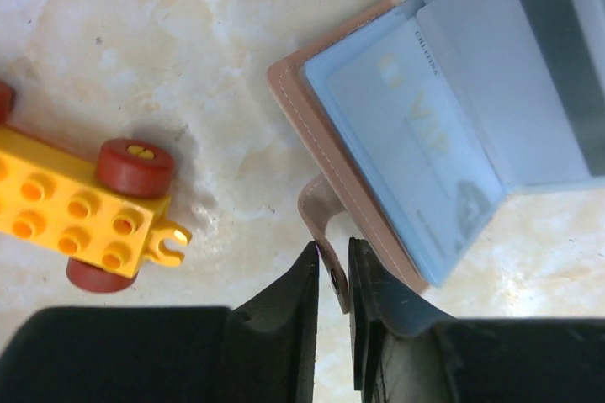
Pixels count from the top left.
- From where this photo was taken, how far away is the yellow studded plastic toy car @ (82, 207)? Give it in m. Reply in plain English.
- Looks like 0.133 m.
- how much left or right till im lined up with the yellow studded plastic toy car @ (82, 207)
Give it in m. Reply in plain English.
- Around 0.095 m to the left.
